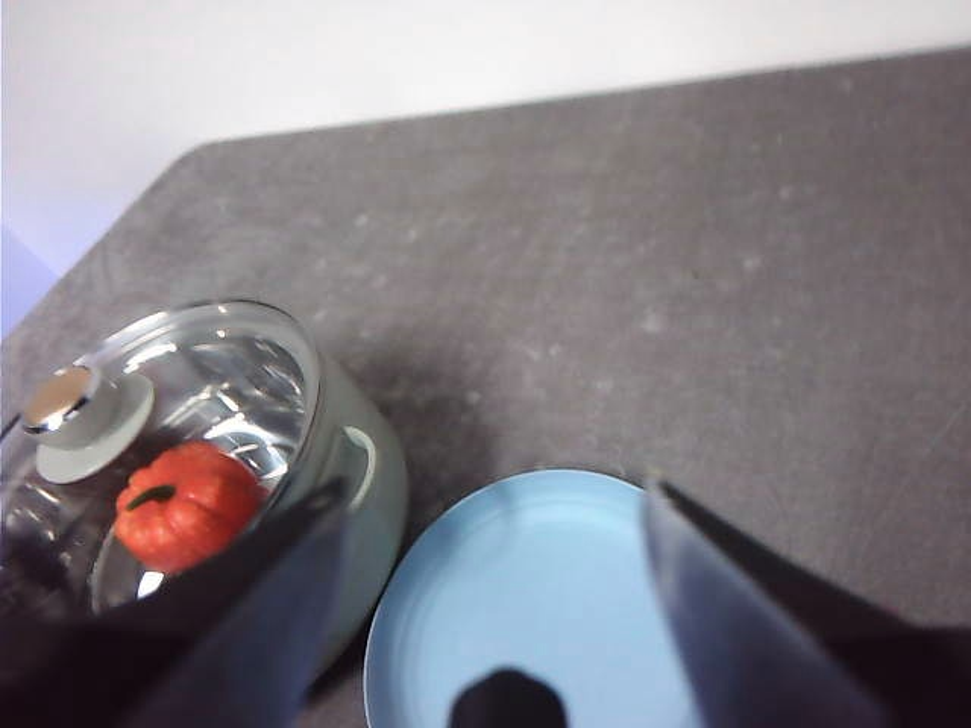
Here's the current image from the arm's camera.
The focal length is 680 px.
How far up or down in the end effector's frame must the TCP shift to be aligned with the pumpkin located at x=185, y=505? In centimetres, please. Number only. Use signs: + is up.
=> -14.5
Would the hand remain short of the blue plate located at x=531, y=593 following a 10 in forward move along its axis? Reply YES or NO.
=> NO.
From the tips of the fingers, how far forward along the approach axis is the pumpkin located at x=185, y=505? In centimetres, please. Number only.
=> 21.9
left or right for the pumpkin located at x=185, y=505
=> left
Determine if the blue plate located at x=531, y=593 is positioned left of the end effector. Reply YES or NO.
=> NO.
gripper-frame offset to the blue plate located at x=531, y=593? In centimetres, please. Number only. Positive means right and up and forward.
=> 2.0, -19.7, 20.7
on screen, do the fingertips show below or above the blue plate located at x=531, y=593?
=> Above.
